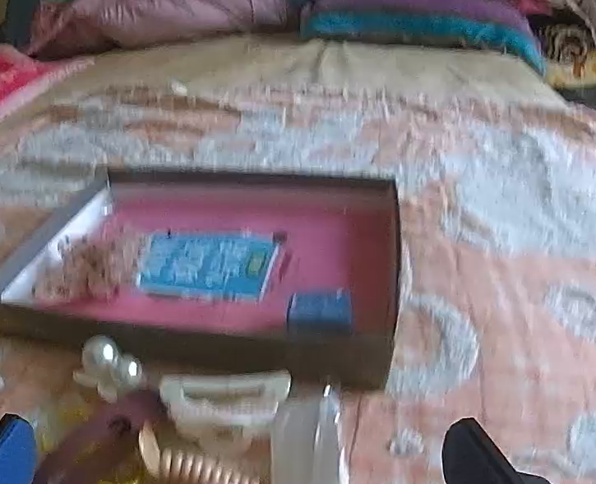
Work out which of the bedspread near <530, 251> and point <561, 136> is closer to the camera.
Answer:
the bedspread near <530, 251>
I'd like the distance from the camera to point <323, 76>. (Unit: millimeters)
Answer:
937 millimeters
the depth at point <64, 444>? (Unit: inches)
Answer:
9.4 inches
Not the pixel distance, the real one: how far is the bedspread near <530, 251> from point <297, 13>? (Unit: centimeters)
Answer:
114.9 centimeters
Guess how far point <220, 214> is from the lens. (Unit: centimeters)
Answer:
48.1 centimeters
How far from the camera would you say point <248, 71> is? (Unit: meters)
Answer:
1.002 meters
